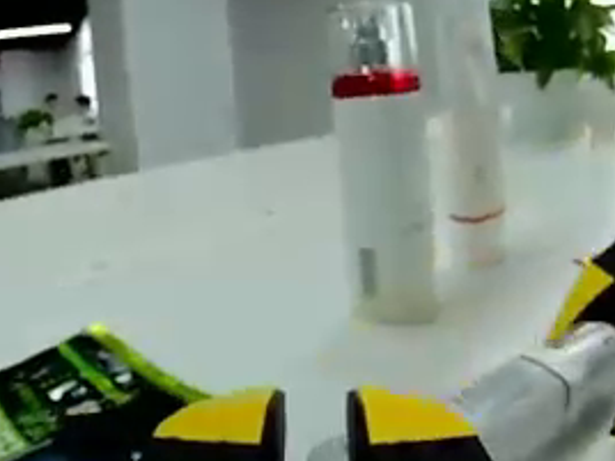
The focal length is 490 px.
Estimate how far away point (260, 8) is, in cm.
371.5
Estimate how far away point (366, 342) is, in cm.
22.8
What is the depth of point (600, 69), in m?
0.814
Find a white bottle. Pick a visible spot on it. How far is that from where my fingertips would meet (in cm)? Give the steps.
Where the fingertips would meet: at (294, 354), depth: about 12.4 cm
White bottle: at (379, 113), depth: about 22.9 cm
Ahead = object depth - fingertip depth = 22.9 - 12.4 = 10.5 cm
Right of the fingertips: about 3.8 cm
Down from the fingertips: about -7.6 cm
Straight-line distance = sqrt(ahead^2 + right^2 + down^2) = sqrt(10.5^2 + 3.8^2 + (-7.6)^2) = 13.5 cm
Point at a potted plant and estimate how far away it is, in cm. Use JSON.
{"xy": [551, 47], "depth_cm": 79.7}
